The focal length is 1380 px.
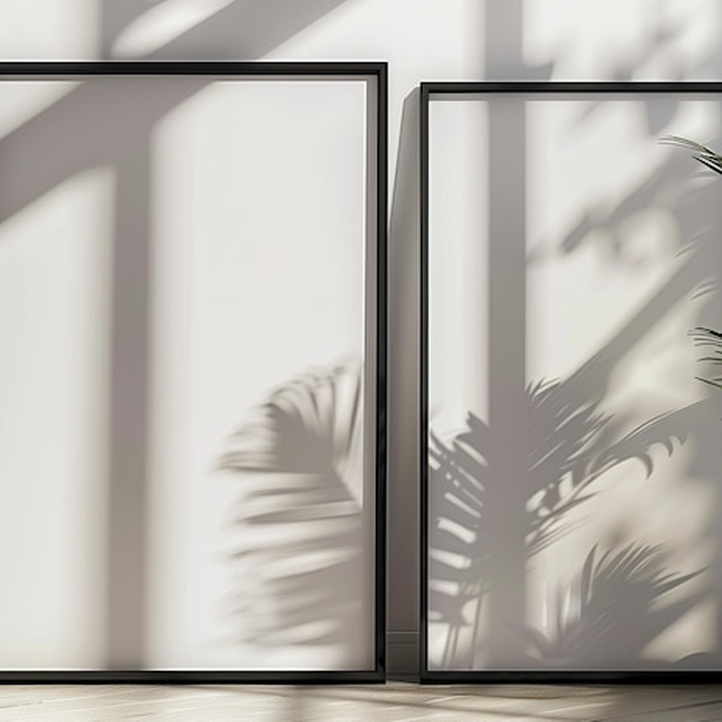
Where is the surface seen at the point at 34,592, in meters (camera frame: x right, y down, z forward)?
(-0.70, 0.49, 2.97)

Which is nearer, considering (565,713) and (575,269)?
(565,713)

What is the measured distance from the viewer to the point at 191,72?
310 cm

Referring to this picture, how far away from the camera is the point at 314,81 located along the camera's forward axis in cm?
310

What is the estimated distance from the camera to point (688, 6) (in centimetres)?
314

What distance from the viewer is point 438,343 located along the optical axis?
9.90 feet

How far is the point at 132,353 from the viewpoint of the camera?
3.03 meters

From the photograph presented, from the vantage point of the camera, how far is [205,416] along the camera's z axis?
9.86 feet

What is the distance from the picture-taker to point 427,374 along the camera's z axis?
9.84 ft

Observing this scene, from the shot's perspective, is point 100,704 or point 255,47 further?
point 255,47

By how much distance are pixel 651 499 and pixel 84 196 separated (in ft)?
4.62

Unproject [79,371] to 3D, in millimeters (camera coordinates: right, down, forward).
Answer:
(-611, 24, 3027)

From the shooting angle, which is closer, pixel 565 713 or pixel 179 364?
pixel 565 713

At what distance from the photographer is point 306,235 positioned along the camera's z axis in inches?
120

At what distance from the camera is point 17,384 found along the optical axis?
9.93ft

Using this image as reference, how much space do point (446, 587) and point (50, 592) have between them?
845 mm

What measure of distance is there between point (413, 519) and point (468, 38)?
3.60 ft

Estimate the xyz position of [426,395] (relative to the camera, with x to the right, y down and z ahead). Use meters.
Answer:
(0.14, 0.07, 2.99)

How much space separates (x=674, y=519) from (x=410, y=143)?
1.02 metres

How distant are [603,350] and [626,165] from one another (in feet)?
1.37

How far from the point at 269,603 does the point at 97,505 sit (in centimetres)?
43
